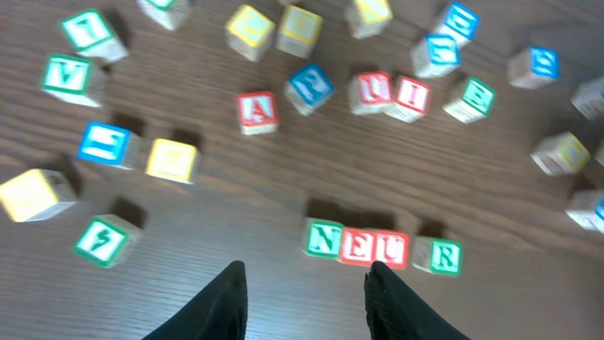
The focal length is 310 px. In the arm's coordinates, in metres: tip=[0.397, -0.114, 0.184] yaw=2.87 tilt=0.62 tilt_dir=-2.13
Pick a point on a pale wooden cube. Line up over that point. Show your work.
Pale wooden cube: pixel (74, 79)
Where the gripper would land: (261, 233)
Offset right in the picture: about -0.151 m
Offset up in the picture: about 0.121 m
Picture right, in the arm's axes = (cos(yaw), sin(yaw)) = (cos(2.87), sin(2.87)) = (-0.963, 0.268)
Picture up, in the arm's axes = (-sin(yaw), cos(yaw)) = (-0.268, -0.963)
Move = offset right * picture right + offset up * picture up = -0.151 * (-0.963, 0.268) + 0.121 * (-0.268, -0.963) = (0.113, -0.157) m
New position = tip + move = (0.397, -0.114) + (0.113, -0.157) = (0.510, -0.271) m
Length of the move = sqrt(0.113^2 + (-0.157)^2) = 0.193 m
Lined up before the move (within 0.02 m)? 0.193 >= 0.02, so no
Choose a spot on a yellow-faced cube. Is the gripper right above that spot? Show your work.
Yellow-faced cube: pixel (173, 159)
Where the gripper would land: (261, 233)
Offset right in the picture: about -0.074 m
Offset up in the picture: about 0.061 m
Picture right, in the arm's axes = (cos(yaw), sin(yaw)) = (cos(2.87), sin(2.87)) = (-0.963, 0.268)
Picture up, in the arm's axes = (-sin(yaw), cos(yaw)) = (-0.268, -0.963)
Move = offset right * picture right + offset up * picture up = -0.074 * (-0.963, 0.268) + 0.061 * (-0.268, -0.963) = (0.055, -0.079) m
New position = tip + move = (0.397, -0.114) + (0.055, -0.079) = (0.452, -0.193) m
Length of the move = sqrt(0.055^2 + (-0.079)^2) = 0.096 m
Lined up (within 0.02 m)? 0.096 >= 0.02, so no
